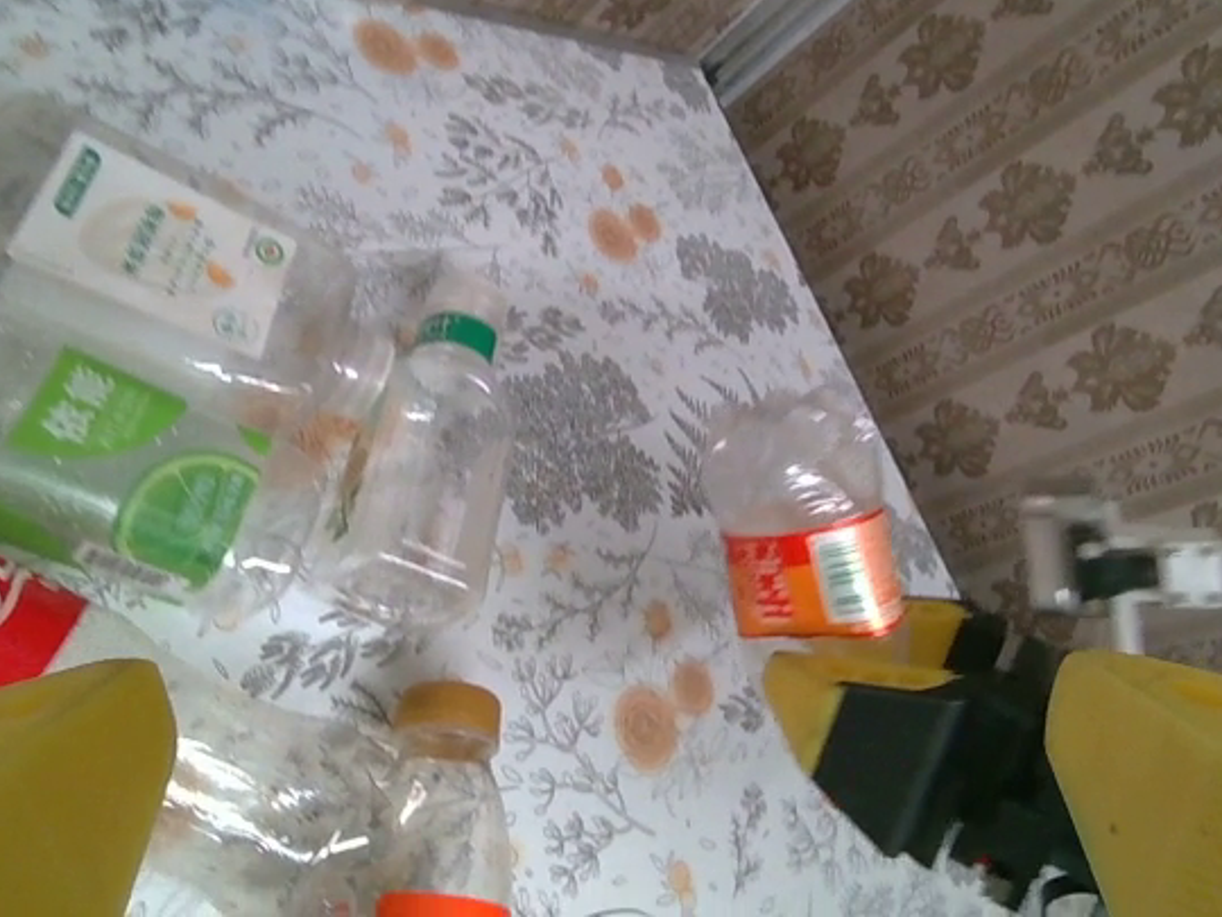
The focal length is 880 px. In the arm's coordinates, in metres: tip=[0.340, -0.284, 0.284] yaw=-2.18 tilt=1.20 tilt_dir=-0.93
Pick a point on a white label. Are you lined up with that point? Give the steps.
White label: pixel (114, 227)
Spot straight below the gripper: (56, 905)
Offset right in the image ≈ -0.059 m (measured in the arm's xy plane; from this camera angle, the point appears right of the landing spot)
Offset up in the image ≈ 0.198 m
Image right, in the arm's axes = (cos(yaw), sin(yaw)) = (cos(-2.18), sin(-2.18)) = (-0.572, -0.820)
Image up, in the arm's axes = (-sin(yaw), cos(yaw)) = (0.820, -0.572)
Move = offset right × image right + offset up × image up = -0.059 × (-0.572, -0.820) + 0.198 × (0.820, -0.572) = (0.196, -0.065) m
Target = tip + move = (0.340, -0.284) + (0.196, -0.065) = (0.536, -0.349) m
Distance to move = √(0.196² + (-0.065)²) = 0.206 m
Lined up (within 0.02 m)? 0.206 ≥ 0.02, so no
